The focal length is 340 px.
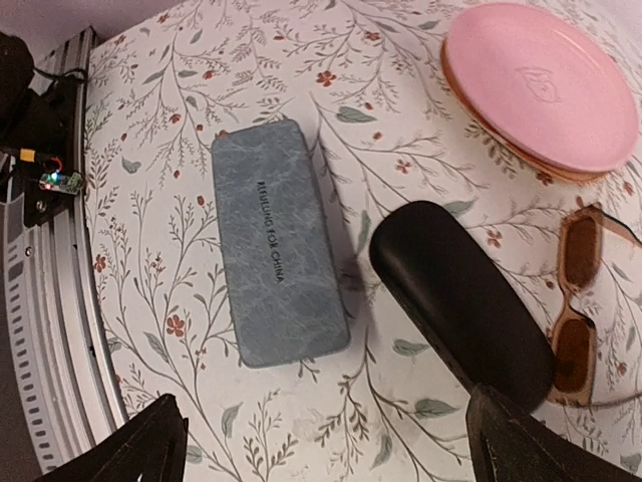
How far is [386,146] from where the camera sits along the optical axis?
0.257 m

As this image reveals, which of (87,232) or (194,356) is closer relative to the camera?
(194,356)

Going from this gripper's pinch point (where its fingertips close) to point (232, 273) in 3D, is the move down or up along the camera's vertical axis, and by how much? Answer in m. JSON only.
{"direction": "up", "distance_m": 0.032}

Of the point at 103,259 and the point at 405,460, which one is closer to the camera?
the point at 405,460

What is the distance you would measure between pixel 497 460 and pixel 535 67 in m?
0.327

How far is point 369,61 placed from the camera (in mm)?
286

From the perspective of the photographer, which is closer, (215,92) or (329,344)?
(329,344)

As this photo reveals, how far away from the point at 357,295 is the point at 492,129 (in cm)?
15.8

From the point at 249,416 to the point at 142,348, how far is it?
94 millimetres

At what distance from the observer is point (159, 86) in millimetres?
298

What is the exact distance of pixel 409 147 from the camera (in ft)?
0.837

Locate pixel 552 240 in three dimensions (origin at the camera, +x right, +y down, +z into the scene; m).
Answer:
(0.178, 0.001, 0.224)

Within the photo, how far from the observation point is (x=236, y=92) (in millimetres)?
284

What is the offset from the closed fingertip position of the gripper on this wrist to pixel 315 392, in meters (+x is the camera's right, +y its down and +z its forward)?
(-0.006, 0.047, 0.114)

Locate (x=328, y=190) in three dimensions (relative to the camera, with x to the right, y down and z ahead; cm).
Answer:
(0.4, -3.5, 24.9)

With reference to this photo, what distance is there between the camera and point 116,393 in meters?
0.212

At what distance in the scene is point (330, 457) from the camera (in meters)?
0.193

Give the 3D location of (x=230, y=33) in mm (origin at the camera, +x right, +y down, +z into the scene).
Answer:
(-99, -220, 313)

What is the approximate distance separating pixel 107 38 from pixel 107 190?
0.312 m

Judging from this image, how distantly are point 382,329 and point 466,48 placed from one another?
0.830 ft

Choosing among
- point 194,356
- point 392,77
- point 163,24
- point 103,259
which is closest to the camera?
point 194,356

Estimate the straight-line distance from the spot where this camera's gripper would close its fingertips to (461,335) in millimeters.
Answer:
118

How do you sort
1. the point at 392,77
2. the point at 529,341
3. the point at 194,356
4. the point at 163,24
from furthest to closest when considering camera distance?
1. the point at 163,24
2. the point at 392,77
3. the point at 194,356
4. the point at 529,341

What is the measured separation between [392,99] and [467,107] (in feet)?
0.218

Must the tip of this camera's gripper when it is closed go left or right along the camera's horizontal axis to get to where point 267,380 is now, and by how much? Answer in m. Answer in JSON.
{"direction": "left", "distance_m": 0.038}

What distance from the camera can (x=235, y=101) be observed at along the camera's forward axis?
28.1 centimetres

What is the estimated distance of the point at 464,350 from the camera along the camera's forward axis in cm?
17.9
